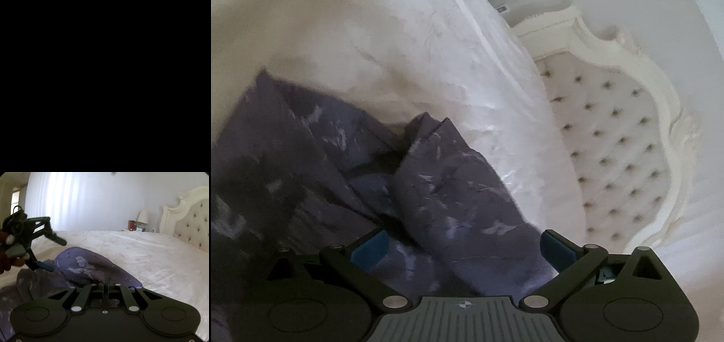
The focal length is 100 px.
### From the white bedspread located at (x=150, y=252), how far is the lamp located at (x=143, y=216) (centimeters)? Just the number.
121.7

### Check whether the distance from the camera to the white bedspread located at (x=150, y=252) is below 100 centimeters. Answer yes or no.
Yes

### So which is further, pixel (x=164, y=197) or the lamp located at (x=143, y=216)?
lamp located at (x=143, y=216)

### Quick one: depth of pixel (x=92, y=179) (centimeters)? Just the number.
113.6

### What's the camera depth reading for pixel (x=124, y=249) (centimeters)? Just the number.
56.8

